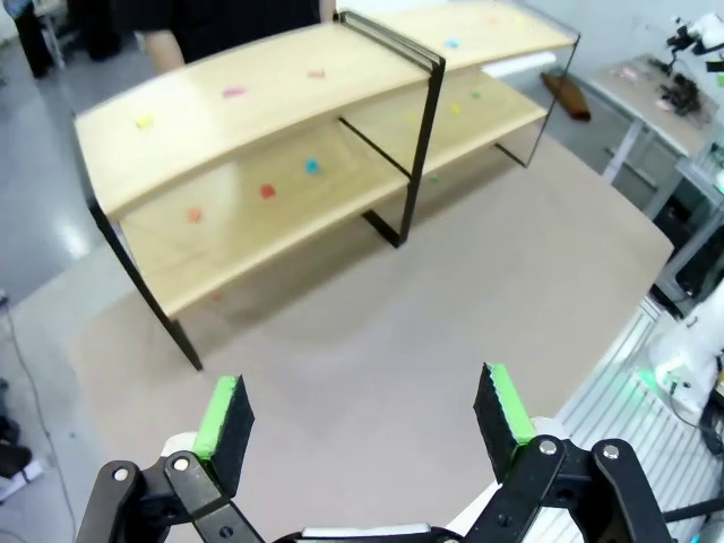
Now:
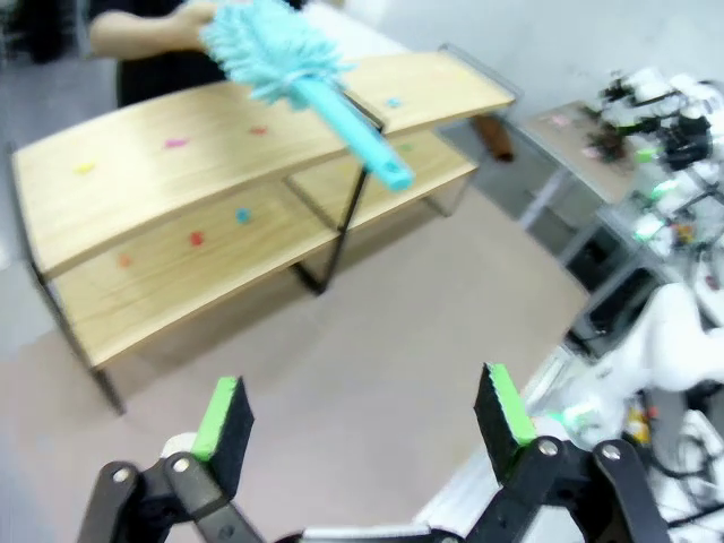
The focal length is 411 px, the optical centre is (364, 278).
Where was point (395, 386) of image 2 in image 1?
[475, 337]
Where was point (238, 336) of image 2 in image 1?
[313, 290]
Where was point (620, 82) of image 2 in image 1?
[686, 29]
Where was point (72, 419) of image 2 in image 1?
[145, 378]
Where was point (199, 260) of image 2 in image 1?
[269, 212]
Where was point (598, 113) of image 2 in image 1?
[669, 65]
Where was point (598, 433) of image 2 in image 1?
[689, 393]
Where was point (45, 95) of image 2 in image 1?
[112, 90]
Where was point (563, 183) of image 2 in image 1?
[641, 138]
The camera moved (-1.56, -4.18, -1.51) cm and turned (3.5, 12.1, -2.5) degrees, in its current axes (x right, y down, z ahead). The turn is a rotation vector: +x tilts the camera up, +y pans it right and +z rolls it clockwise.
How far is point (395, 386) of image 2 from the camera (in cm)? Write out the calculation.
In image 1: (475, 337)
Lens distortion: small
Without the rotation = (475, 337) rotated by (-3.5, -12.1, 2.5) degrees = (383, 363)
Shift in y = 363 - 386 = -23 px
Pixels from centre = 363 - 278 = 85 px
Depth = (focal length · move down - pixels from centre · move ahead) / shift = (411 · (-4.18) - 85 · (-1.51)) / (-23) = (-1717.98 - (-128.35)) / (-23) = -1589.63 / (-23) = 69.1 cm
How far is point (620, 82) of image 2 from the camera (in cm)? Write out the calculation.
In image 1: (686, 29)
Lens distortion: too large to triangulate
Depth ≈ 144.9 cm
